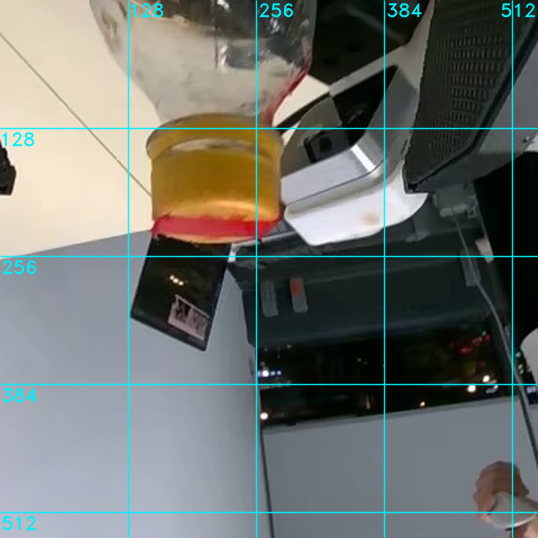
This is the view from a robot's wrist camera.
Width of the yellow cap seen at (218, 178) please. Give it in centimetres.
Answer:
2.4cm
